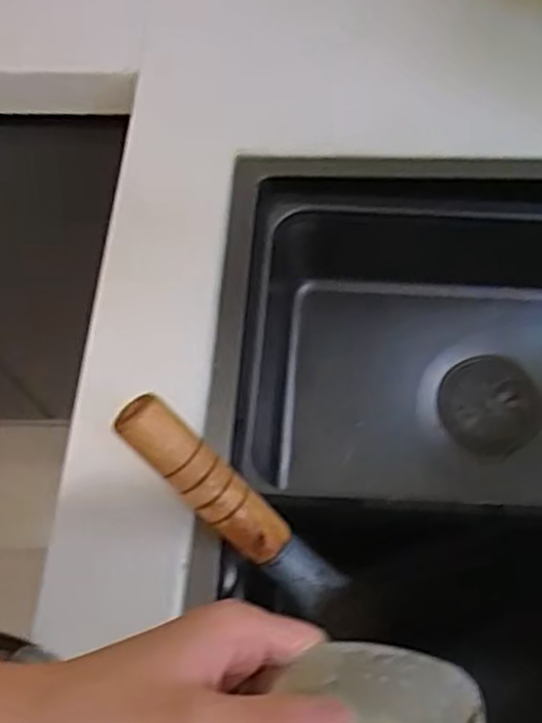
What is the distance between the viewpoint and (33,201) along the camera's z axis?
2.882 ft

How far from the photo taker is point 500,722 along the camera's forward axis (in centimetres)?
50.8

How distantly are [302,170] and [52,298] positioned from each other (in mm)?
557

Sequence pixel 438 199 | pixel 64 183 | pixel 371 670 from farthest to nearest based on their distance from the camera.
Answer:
pixel 64 183 → pixel 438 199 → pixel 371 670

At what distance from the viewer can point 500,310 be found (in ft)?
2.03

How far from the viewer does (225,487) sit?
0.43 m

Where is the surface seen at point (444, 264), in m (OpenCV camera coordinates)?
(0.146, -0.078, 0.612)

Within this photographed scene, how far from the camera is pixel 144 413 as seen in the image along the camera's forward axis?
412mm

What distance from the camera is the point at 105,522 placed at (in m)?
0.47

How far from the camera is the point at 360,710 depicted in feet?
0.84

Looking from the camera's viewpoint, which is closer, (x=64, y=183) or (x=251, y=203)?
(x=251, y=203)

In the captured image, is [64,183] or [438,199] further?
[64,183]

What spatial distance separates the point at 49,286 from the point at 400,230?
0.58m

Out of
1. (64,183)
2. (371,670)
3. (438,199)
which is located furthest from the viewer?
(64,183)

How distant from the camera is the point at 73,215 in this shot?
0.90m

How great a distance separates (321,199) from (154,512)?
10.56 inches

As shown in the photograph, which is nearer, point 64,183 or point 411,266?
point 411,266

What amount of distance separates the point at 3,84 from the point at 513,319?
0.47 meters

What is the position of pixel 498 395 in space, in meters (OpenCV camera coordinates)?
(0.191, 0.029, 0.595)

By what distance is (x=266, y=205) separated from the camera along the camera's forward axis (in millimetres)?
586

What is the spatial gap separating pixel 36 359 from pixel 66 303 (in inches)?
5.79

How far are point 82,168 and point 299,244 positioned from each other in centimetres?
31.3

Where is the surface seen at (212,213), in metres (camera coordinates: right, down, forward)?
(-0.040, -0.108, 0.593)
